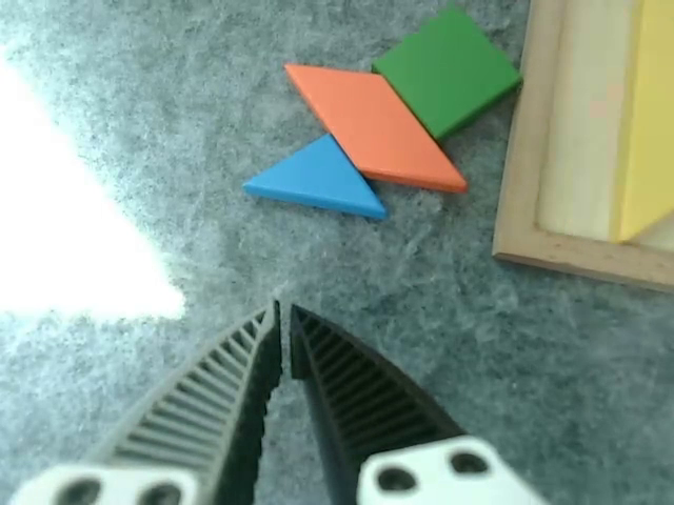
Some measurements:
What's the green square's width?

32 millimeters

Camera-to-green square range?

144 millimeters

